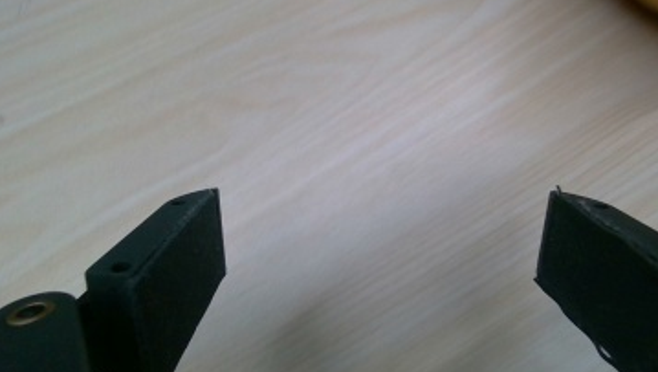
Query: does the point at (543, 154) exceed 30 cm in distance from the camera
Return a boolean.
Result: False
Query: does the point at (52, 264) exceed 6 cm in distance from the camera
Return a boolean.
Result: True
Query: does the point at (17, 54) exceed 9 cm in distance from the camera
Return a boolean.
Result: True
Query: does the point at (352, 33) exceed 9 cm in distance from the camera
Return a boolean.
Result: True
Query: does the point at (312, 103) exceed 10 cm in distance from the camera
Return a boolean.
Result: True
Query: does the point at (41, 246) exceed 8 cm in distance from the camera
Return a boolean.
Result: True
